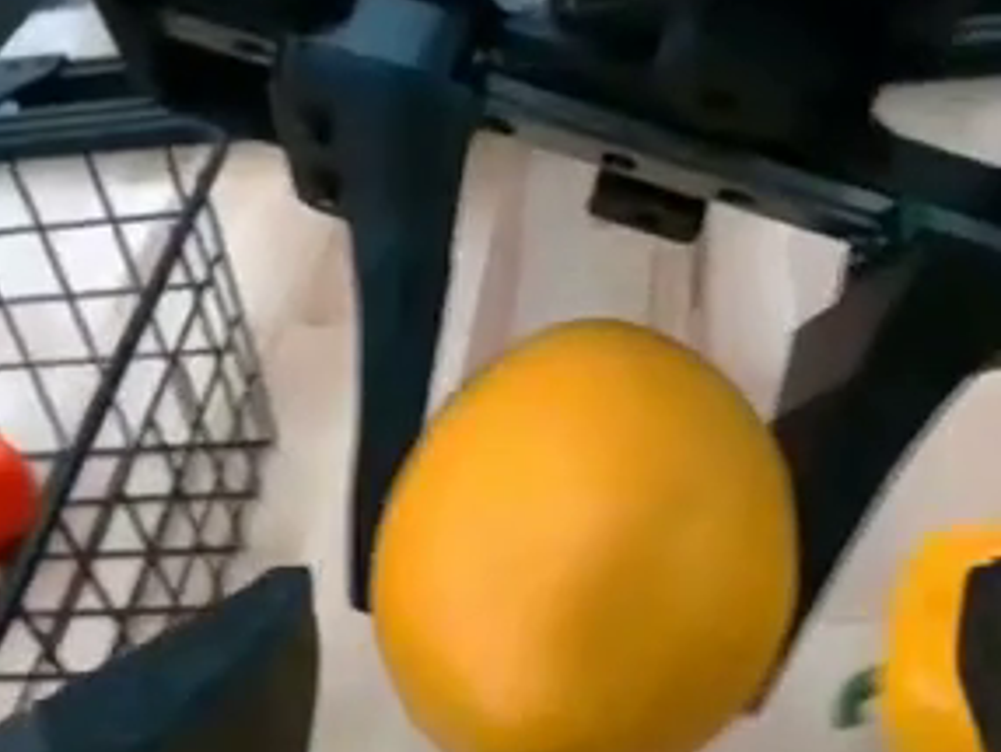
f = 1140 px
the orange at x=582, y=585 how wide
[1] 6.1 centimeters
[2] 10.5 centimeters
[3] 3.6 centimeters
Answer:
1
